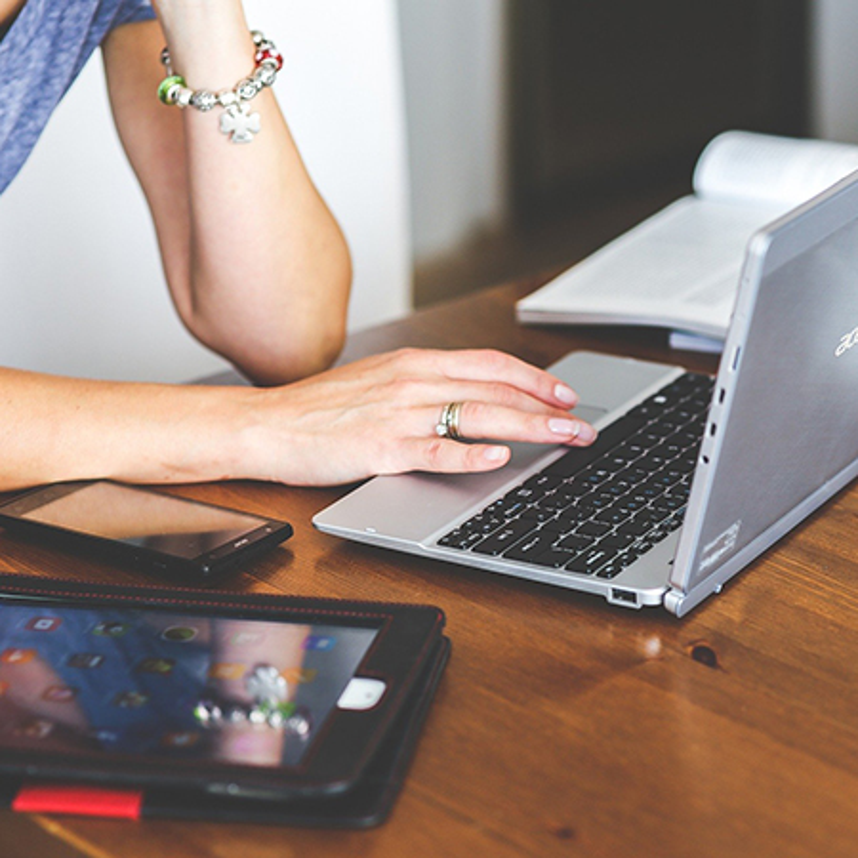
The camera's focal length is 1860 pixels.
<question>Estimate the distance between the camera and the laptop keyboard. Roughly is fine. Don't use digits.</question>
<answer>Ninety-one centimetres</answer>
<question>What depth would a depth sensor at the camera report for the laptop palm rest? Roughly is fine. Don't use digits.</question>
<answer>Ninety-three centimetres</answer>
